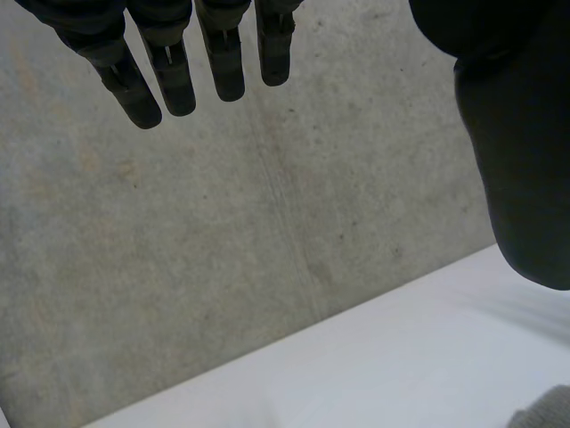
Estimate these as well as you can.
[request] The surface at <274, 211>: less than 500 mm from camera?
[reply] no
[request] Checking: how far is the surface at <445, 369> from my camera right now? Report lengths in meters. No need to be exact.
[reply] Roughly 0.48 m from the viewpoint.
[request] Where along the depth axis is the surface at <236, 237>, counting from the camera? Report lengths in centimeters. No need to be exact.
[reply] 67 cm, roughly.
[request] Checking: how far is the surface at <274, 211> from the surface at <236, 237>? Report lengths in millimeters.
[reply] Approximately 90 mm.
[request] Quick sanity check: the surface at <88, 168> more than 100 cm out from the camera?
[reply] no
